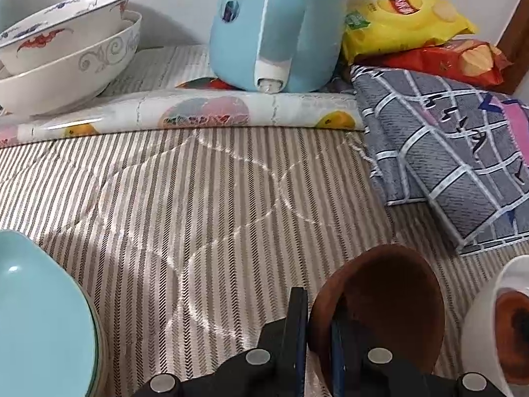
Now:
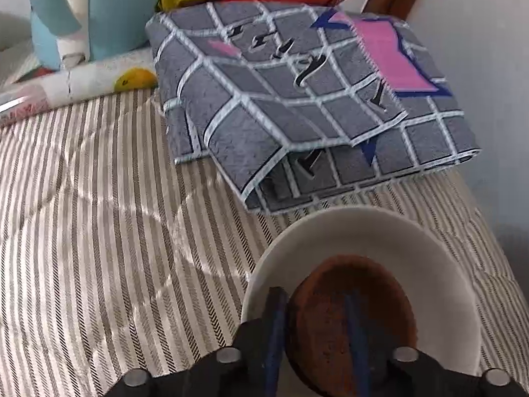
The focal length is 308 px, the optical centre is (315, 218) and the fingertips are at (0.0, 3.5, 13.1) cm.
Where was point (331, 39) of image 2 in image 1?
[490, 119]
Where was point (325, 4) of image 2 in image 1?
[484, 88]
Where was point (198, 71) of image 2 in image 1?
[426, 136]
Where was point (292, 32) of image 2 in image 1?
[466, 110]
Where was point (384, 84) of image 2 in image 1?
[522, 162]
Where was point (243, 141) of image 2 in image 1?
[469, 201]
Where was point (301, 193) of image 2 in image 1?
[477, 243]
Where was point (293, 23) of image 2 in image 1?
[467, 102]
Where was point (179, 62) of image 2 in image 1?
[398, 122]
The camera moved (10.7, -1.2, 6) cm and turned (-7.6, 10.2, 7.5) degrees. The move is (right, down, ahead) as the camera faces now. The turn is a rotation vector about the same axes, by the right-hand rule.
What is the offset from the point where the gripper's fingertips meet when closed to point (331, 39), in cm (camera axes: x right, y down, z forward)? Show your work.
In image 1: (490, 119)
Lens distortion: too large to triangulate
Estimated depth ≈ 23.0 cm
Right of the camera ≈ 1.3 cm
Down from the camera ≈ -15.3 cm
From the fingertips = (right, down, depth) - fingertips = (1.3, -15.3, 23.0) - (0.0, 3.5, 13.1) = (1.3, -18.8, 9.9) cm
Between the fingers? no
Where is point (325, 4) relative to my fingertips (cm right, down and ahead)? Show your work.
In image 1: (484, 88)
Lens distortion: too large to triangulate
Estimated depth ≈ 23.2 cm
Right of the camera ≈ 0.9 cm
Down from the camera ≈ -19.6 cm
From the fingertips = (right, down, depth) - fingertips = (0.9, -19.6, 23.2) - (0.0, 3.5, 13.1) = (0.9, -23.1, 10.1) cm
Between the fingers? no
